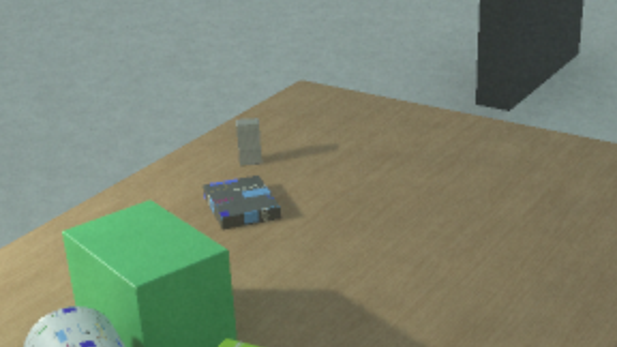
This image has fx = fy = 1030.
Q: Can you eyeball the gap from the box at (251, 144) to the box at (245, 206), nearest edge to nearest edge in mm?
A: 59 millimetres
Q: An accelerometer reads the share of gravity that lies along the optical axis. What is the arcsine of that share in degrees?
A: 26°
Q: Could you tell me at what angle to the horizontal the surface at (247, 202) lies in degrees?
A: 2°
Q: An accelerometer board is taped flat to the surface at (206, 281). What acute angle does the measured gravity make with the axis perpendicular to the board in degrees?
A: 90°
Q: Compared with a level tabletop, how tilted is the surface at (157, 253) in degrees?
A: 0°
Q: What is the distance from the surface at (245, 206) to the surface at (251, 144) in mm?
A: 135 millimetres
